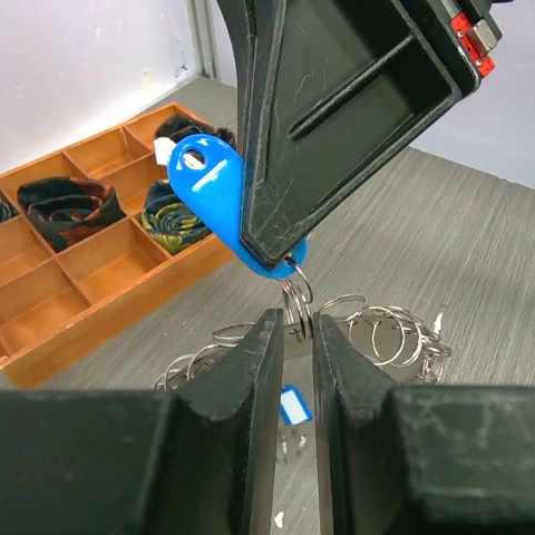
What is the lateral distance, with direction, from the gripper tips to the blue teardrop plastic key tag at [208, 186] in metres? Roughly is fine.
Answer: 0.02 meters left.
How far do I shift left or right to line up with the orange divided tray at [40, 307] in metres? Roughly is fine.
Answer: 0.27 meters left.
